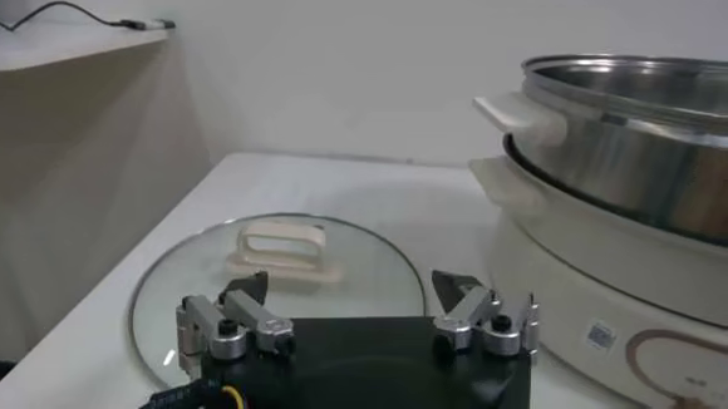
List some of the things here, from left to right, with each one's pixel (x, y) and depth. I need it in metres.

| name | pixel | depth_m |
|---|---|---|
| glass pot lid | [315, 266] | 0.390 |
| white electric cooker | [603, 281] | 0.290 |
| stainless steel steamer pot | [642, 139] | 0.242 |

